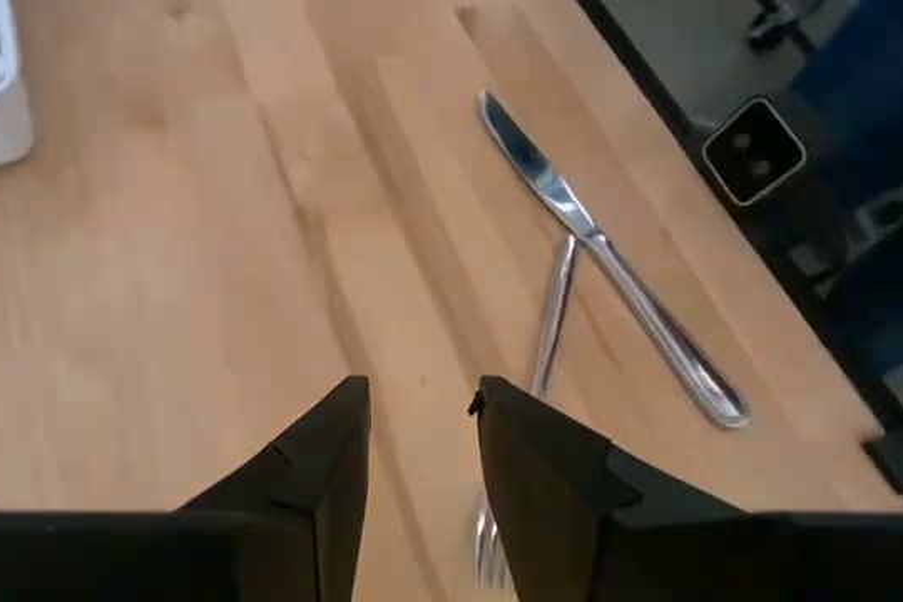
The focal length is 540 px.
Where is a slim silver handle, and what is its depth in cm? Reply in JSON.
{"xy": [714, 395], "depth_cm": 25.1}
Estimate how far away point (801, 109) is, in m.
0.270
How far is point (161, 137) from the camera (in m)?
0.275
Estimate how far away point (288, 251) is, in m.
0.256
